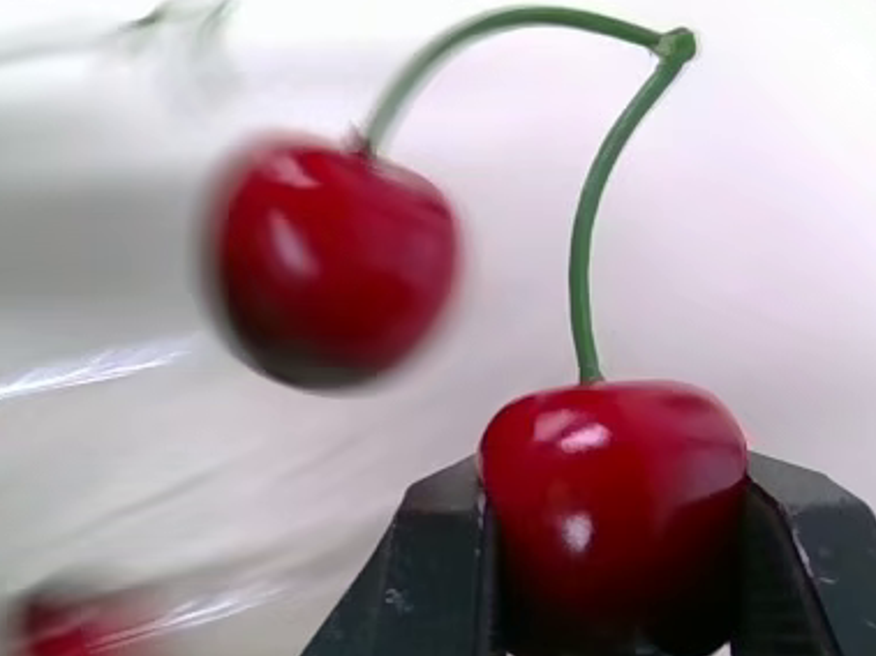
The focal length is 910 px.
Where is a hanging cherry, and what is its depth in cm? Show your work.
Pixel: (333, 259)
Edge pixels: (307, 386), (354, 150)
Size in pixels = sqrt((354 - 307)**2 + (386 - 150)**2) = 241 px
Physical size ~ 2.8 cm
Depth = focal length * physical size / size in pixels = 910 * 2.8 / 241 = 10.6 cm
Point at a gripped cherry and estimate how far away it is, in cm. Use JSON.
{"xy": [613, 520], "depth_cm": 7.9}
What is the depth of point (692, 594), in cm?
8.2
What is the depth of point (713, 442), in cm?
8.4
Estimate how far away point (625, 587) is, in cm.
7.9
